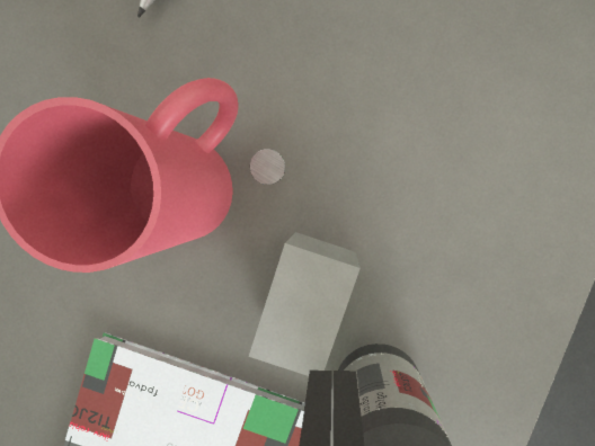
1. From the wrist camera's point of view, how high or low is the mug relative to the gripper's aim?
Up by 0.088 metres
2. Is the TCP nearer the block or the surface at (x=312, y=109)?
The block
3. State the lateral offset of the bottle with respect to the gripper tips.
Right by 0.032 metres
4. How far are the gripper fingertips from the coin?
About 0.148 metres
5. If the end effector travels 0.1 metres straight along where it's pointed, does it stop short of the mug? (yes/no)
No
